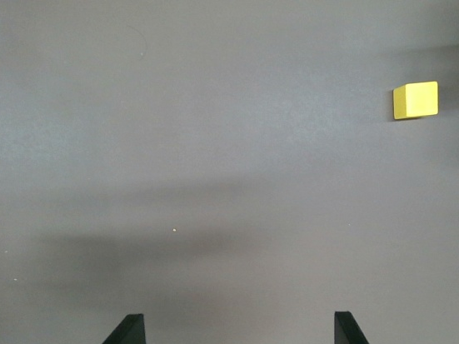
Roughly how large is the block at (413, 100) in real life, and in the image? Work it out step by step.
True size ≈ 6.8 cm
Opposite edges: (393, 102), (438, 98)
Size in pixels = √((438 - 393)² + (102 - 98)²) = 45 px
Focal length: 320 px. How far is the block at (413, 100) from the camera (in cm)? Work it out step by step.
Distance from the camera = focal length · true size / size in pixels = 320 · 6.8 / 45 = 48.4 cm
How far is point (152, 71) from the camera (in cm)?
53.4
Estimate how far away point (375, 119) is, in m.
0.55
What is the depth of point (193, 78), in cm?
53.6
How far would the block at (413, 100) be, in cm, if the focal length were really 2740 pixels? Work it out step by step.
Distance from the camera = focal length · true size / size in pixels = 2740 · 6.8 / 45 = 414.0 cm
